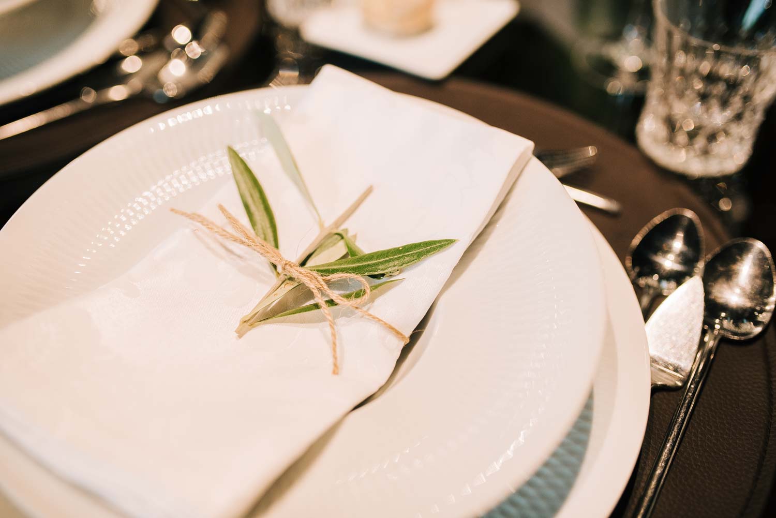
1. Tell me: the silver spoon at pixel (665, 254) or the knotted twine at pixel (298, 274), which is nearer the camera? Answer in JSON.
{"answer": "knotted twine"}
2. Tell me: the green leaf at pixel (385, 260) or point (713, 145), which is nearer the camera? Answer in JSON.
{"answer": "green leaf at pixel (385, 260)"}
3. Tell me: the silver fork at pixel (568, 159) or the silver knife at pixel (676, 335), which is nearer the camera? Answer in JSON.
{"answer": "silver knife"}
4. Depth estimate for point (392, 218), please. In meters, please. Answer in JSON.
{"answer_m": 0.327}
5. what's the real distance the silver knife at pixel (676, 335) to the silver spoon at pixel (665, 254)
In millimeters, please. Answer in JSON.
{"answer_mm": 52}
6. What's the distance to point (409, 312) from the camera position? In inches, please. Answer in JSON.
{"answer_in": 11.5}
